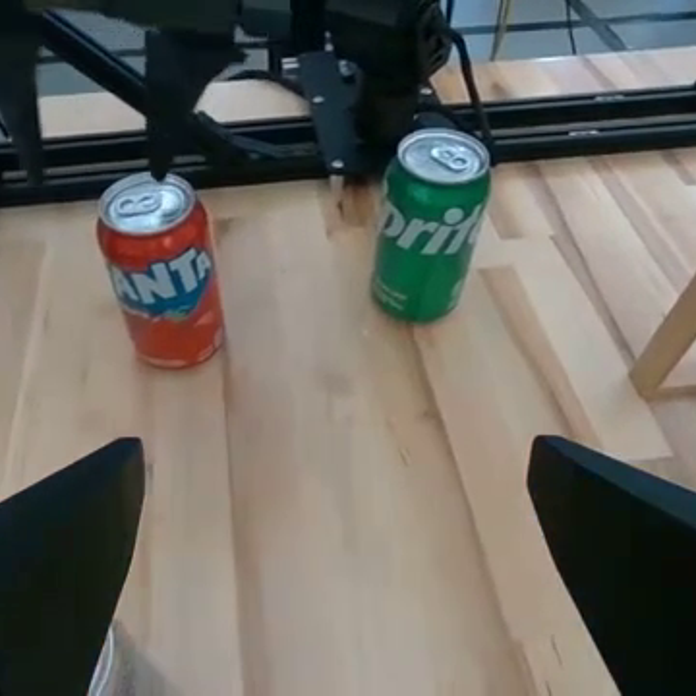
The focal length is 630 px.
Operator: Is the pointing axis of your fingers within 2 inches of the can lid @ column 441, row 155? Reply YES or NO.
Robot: NO
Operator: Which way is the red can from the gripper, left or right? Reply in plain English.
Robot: In the photo, the red can is found to the left of the gripper.
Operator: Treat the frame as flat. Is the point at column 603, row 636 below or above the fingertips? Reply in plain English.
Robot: In the frame, the point at column 603, row 636 is below the fingertips.
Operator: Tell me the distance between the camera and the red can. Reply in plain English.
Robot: The camera sees the red can at a depth of 13.6 inches.
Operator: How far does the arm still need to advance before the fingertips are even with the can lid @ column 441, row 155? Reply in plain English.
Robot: In the gripper's forward direction, the gap from the tips to the can lid @ column 441, row 155 measures 11.7 inches.
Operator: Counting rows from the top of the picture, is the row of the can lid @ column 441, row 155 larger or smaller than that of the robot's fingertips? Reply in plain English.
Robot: The row number is smaller for the can lid @ column 441, row 155.
